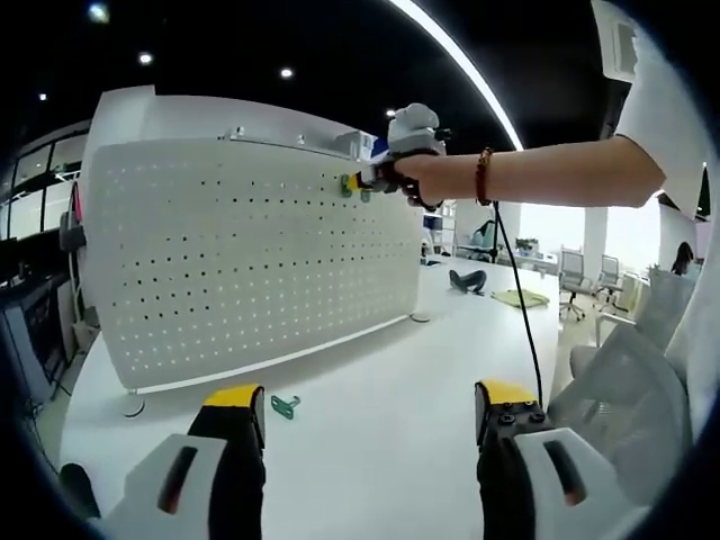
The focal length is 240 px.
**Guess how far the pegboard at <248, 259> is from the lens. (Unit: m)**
0.330 meters.

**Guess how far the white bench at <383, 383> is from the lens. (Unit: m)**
0.364 meters.

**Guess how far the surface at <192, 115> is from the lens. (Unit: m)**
1.661 meters.

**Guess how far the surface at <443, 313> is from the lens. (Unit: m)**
0.692 meters.

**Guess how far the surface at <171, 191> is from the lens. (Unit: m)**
0.226 meters.

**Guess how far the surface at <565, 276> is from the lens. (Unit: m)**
2.648 meters.

